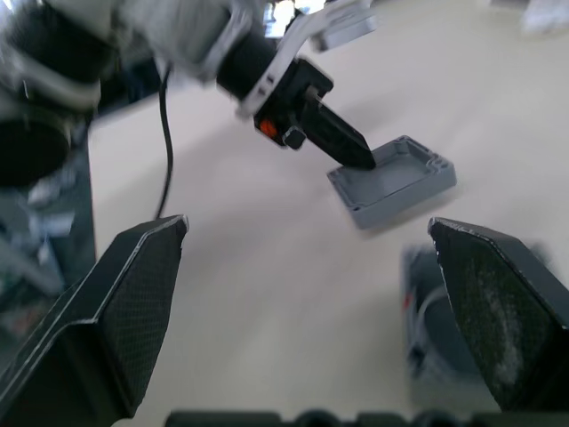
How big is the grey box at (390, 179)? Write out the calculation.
Physical span ≈ 7.6 cm
Edges: (346, 204), (436, 154)
Span in the image = √((436 - 346)² + (204 - 154)²) = 103 px
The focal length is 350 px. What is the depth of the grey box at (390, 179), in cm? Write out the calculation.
Distance from the camera = focal length · physical span / span in the image = 350 · 7.6 / 103 = 25.8 cm
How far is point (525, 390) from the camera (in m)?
0.064
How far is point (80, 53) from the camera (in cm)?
22.1
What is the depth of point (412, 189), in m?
0.243
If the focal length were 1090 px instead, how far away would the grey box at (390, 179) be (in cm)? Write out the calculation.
Distance from the camera = focal length · physical span / span in the image = 1090 · 7.6 / 103 = 80.4 cm
